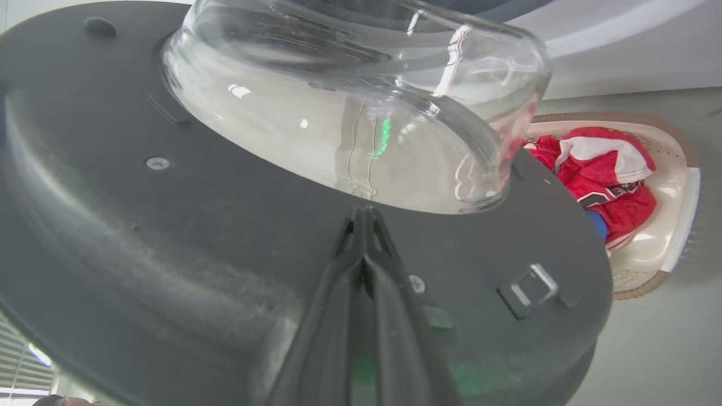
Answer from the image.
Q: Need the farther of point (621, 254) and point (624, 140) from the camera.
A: point (621, 254)
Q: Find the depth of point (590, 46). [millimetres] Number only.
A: 292
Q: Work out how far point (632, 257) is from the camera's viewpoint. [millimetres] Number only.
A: 419
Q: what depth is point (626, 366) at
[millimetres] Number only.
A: 423
